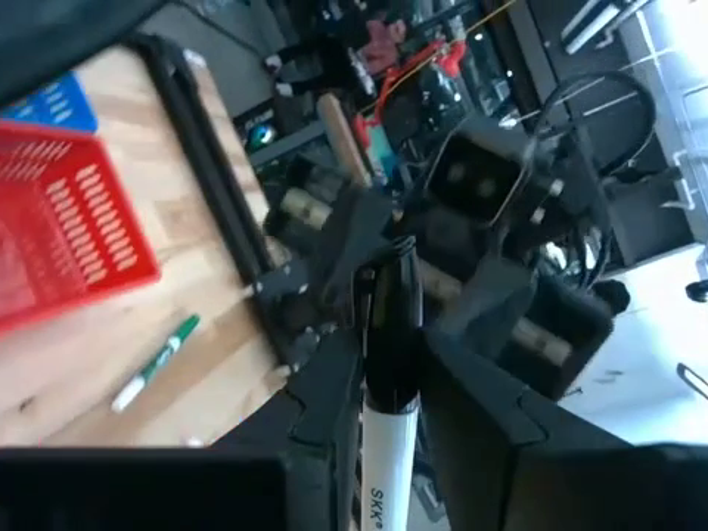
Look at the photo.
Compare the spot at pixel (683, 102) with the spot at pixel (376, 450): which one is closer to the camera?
The spot at pixel (376, 450)
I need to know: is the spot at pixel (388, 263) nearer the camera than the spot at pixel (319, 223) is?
Yes
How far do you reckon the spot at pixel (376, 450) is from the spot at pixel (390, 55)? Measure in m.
Approximately 3.82 m
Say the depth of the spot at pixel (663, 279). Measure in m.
Approximately 4.09 m
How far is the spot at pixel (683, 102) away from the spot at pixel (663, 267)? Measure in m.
Approximately 1.36 m
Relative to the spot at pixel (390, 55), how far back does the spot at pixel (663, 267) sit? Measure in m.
Approximately 0.55 m
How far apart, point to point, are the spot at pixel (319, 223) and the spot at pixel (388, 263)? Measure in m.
Approximately 0.17 m
